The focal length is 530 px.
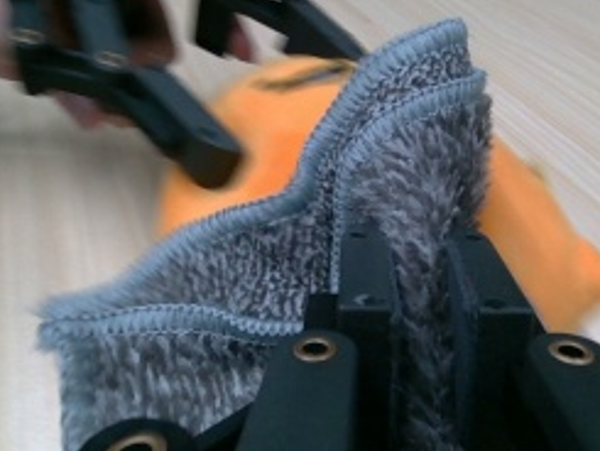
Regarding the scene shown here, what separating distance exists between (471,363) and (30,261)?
231mm

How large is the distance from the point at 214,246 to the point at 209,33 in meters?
0.16

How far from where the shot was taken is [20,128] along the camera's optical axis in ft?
1.10

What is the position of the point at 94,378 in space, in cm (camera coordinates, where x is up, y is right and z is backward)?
(-2.8, -3.7, -10.1)

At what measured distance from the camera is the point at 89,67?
0.531 feet

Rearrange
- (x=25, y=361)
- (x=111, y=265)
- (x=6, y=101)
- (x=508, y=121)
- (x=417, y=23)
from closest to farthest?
(x=25, y=361) < (x=111, y=265) < (x=508, y=121) < (x=6, y=101) < (x=417, y=23)

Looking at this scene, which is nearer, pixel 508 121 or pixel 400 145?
pixel 400 145

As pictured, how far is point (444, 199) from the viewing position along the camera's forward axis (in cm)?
10.9

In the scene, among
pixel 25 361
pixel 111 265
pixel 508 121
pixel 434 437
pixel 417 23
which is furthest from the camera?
pixel 417 23

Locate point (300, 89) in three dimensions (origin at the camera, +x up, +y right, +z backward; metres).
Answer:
(0.043, 0.001, -0.169)

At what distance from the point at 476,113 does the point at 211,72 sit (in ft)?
0.92

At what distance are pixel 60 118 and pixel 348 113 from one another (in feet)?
0.89

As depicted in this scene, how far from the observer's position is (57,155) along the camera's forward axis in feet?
1.02

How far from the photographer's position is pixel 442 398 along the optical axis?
84mm

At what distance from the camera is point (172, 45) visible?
0.810 ft

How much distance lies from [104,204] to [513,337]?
24.5 cm

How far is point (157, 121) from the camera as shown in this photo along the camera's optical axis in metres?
0.16

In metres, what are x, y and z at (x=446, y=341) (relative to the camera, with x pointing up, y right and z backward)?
(-0.020, 0.025, -0.087)

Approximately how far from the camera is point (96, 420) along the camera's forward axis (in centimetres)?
9.9

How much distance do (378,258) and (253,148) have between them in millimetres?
85

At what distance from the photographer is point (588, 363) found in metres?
0.06

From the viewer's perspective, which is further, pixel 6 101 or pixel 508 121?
pixel 6 101
